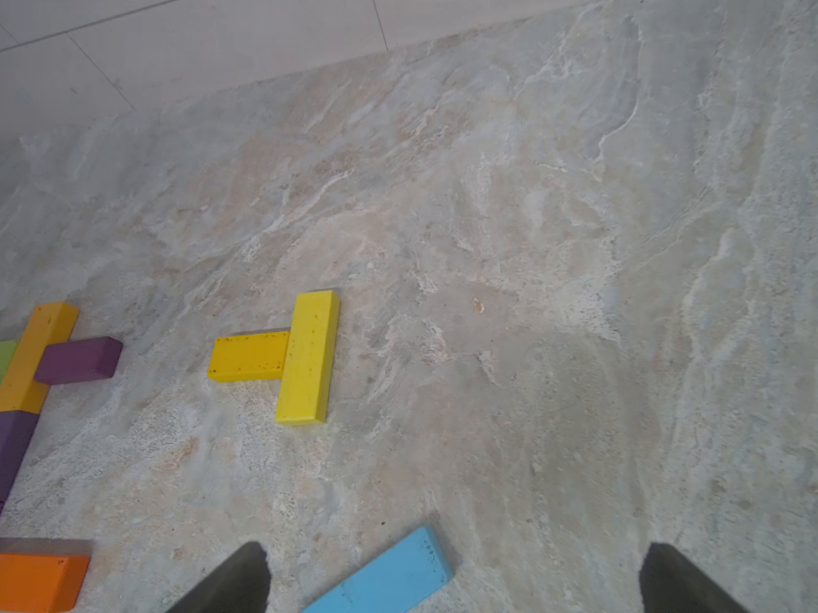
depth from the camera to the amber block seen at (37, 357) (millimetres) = 316
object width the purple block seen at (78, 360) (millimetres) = 34
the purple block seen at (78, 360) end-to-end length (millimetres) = 66
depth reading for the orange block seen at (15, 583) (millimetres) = 241
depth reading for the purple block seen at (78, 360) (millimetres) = 307
